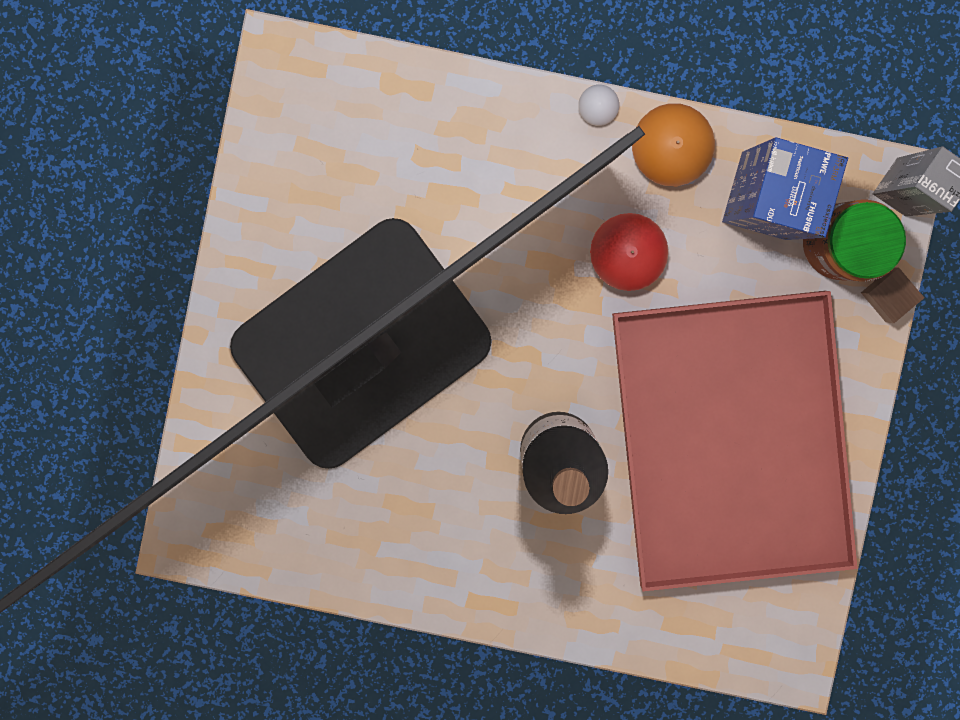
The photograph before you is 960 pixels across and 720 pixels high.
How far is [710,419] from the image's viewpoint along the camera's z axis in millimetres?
1786

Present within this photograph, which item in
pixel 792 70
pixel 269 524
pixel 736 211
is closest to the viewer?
pixel 736 211

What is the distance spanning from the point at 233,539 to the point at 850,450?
619mm

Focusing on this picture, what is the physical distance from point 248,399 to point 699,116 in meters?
0.520

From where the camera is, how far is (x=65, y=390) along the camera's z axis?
2650 mm

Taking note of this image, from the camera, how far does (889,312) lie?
1744 mm

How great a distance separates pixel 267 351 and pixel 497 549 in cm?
30.1

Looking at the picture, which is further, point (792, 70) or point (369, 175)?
point (792, 70)

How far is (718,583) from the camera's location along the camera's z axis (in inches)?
69.58

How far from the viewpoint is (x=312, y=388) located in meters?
1.781

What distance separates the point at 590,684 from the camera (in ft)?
8.752

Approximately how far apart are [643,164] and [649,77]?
92.6 cm

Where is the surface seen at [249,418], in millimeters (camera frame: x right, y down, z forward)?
(-170, 43, 1334)

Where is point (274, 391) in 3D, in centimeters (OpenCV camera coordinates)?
(-20.3, 3.1, 178.1)

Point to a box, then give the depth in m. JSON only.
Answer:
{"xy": [785, 190], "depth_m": 1.562}

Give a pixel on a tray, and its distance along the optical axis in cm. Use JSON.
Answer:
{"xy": [735, 440], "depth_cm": 178.7}

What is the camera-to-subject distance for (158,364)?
2.646 meters

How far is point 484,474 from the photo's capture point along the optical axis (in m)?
1.794

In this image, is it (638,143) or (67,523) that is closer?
(638,143)
